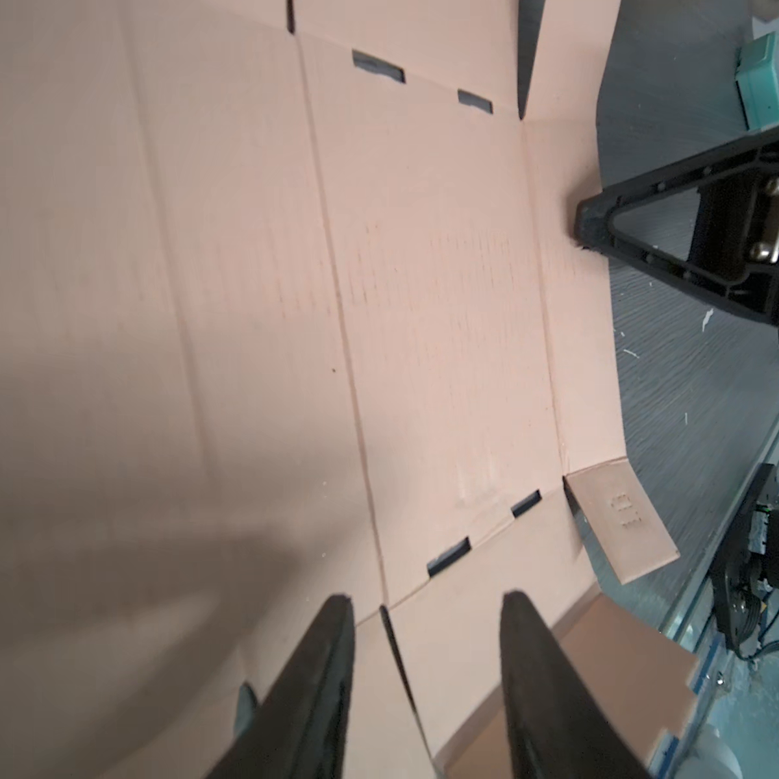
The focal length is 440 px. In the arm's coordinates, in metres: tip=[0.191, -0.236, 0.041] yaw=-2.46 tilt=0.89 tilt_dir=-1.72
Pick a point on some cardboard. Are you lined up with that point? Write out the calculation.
Cardboard: pixel (426, 304)
Spot straight below the gripper: (340, 582)
Error right in the picture ≈ 0.028 m
Error up in the picture ≈ 0.075 m
Picture right, in the arm's axes = (cos(yaw), sin(yaw)) = (cos(-2.46), sin(-2.46)) = (-0.777, -0.630)
Picture up, in the arm's axes = (-sin(yaw), cos(yaw)) = (0.630, -0.777)
Move = error right · picture right + error up · picture up = 0.028 · (-0.777, -0.630) + 0.075 · (0.630, -0.777) = (0.025, -0.076) m
Target = tip + move = (0.191, -0.236) + (0.025, -0.076) = (0.216, -0.312) m
Distance to move = √(0.025² + (-0.076)²) = 0.080 m
Lined up (within 0.02 m)? 0.080 ≥ 0.02, so no
